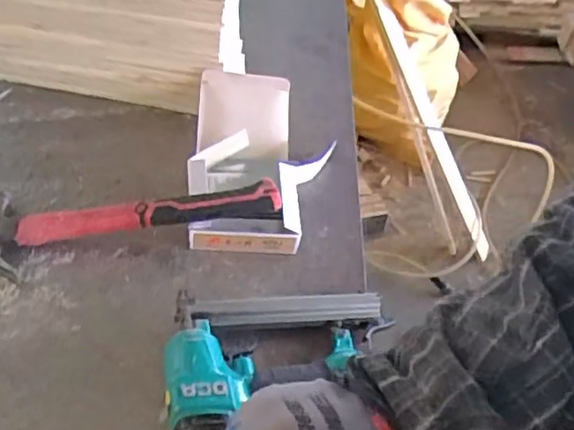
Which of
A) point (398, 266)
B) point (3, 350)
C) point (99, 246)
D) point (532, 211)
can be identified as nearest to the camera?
point (3, 350)

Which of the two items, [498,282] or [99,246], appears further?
[99,246]

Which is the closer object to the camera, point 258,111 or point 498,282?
point 498,282

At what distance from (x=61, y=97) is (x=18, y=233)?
0.295 m

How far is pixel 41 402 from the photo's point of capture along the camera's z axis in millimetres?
572

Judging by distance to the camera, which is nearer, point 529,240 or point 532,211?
point 529,240

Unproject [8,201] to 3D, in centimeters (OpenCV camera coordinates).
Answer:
(-32.0, -1.6, 72.8)

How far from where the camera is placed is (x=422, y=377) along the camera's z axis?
30.9cm

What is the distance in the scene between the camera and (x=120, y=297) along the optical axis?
665 mm

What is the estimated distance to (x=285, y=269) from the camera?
71.3cm

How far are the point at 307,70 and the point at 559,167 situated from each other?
1389 mm

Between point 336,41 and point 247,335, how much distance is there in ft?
2.194

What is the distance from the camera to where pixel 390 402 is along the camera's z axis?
0.309 m

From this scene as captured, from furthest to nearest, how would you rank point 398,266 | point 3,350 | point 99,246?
1. point 398,266
2. point 99,246
3. point 3,350

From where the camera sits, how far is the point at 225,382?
1.821ft

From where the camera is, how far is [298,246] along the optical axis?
0.731 meters

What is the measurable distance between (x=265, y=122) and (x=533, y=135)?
1.601 meters

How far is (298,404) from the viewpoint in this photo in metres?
0.304

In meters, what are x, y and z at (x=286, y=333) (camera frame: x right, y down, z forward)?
(-0.001, 0.120, 0.650)

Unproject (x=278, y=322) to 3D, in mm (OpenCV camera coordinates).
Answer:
(-9, 107, 644)

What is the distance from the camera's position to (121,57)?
2.855 feet

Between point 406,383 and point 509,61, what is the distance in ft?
8.024

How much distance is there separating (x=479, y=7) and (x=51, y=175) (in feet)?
6.912
